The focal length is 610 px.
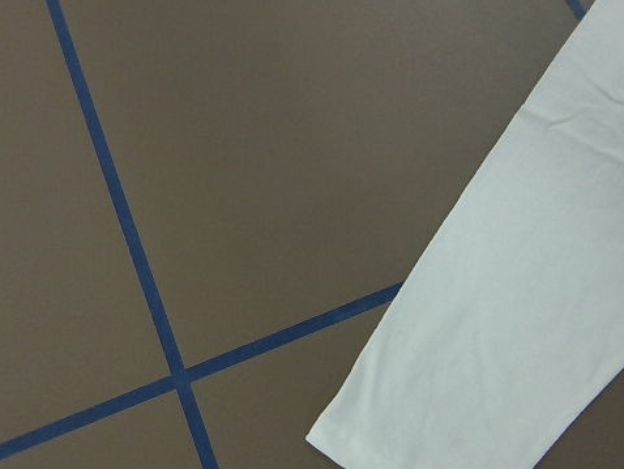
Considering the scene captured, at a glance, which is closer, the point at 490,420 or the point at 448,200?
the point at 490,420

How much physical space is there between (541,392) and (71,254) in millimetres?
344

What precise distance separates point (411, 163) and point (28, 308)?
30.0 cm

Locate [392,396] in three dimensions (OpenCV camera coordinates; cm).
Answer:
(5.4, 11.0, 41.4)

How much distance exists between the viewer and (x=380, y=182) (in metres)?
0.460

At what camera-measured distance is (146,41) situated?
19.28 inches

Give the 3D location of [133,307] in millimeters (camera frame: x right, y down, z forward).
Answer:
(-126, 52, 425)

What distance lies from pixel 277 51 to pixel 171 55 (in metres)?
0.085

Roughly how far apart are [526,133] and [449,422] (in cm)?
22.5

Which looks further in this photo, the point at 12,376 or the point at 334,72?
the point at 334,72

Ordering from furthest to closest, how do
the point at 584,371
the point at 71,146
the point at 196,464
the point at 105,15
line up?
the point at 105,15
the point at 71,146
the point at 584,371
the point at 196,464

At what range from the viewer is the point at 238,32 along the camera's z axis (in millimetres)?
495

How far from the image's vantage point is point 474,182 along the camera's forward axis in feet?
1.518

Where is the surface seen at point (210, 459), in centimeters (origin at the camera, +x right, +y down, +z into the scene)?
(-6.7, 14.9, 39.7)

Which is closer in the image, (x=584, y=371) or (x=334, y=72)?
(x=584, y=371)

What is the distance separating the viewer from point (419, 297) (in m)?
0.435

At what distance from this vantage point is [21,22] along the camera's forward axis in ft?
1.611

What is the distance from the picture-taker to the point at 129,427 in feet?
1.316

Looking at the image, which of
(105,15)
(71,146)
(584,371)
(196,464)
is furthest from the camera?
(105,15)

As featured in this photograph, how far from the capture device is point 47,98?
471mm

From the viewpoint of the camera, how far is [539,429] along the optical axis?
0.411 meters

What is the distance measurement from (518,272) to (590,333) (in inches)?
2.48

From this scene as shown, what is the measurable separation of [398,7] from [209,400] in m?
0.346
